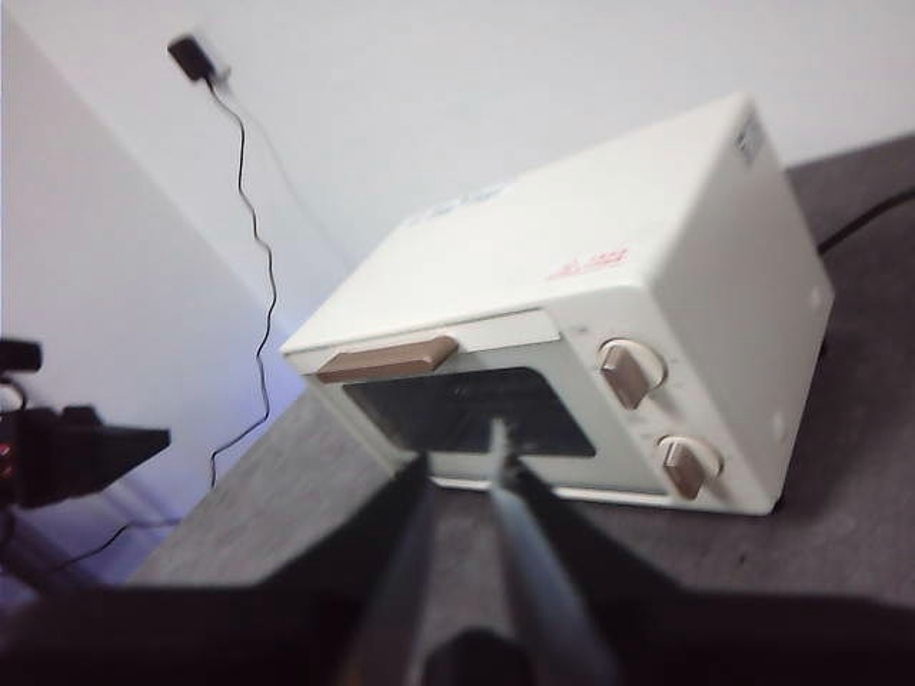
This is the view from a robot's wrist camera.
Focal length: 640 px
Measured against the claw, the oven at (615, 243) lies right.
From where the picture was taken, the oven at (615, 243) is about 0.341 m away.
